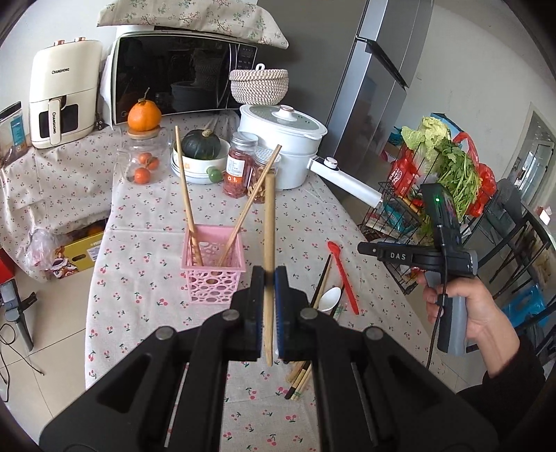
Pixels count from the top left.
- Could you estimate how far pixel (173, 388) is from the camera?
- The z-distance from the camera to pixel (173, 388) is 4.7 cm.
- Could you estimate how far pixel (277, 62) is from the camera?
- The z-distance from the camera to pixel (277, 62) is 70.1 cm.
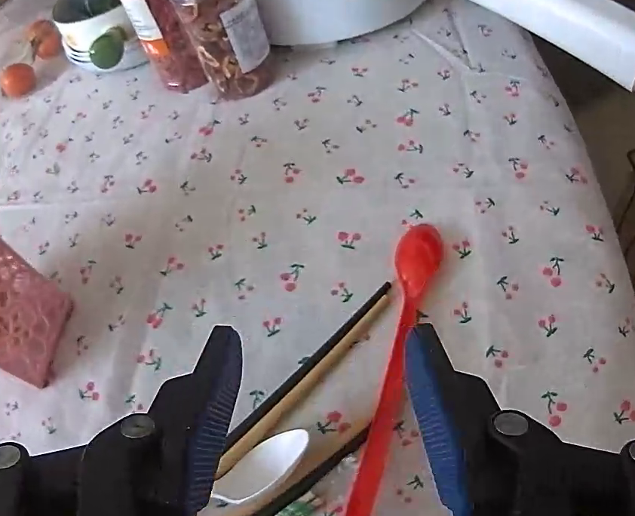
- Could you estimate how far pixel (413, 489) is from the camera?
- The z-distance from the camera to pixel (413, 489) is 19.9 cm.
- Could you estimate how far pixel (362, 429) is from the camera?
- The z-distance from the camera to pixel (362, 429) is 21.7 cm.
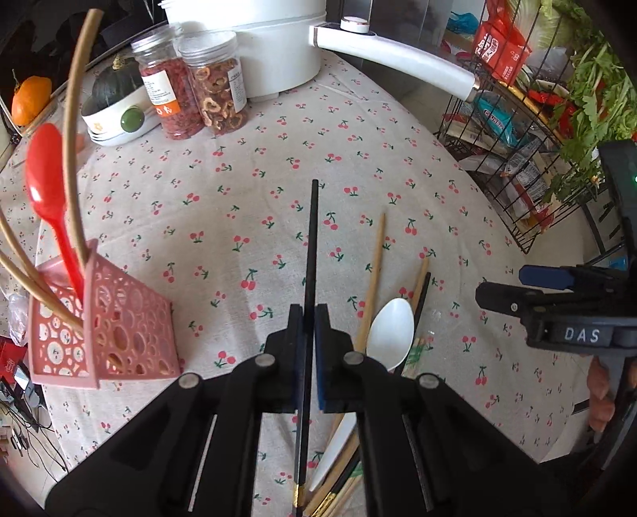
- Could you estimate how far pixel (299, 272) is from the camera?
- The z-distance from the camera to pixel (299, 272) is 19.3 cm.
- Could you estimate how far pixel (155, 218) is from the camera?
- The z-distance from the camera to pixel (155, 218) is 21.0 cm.
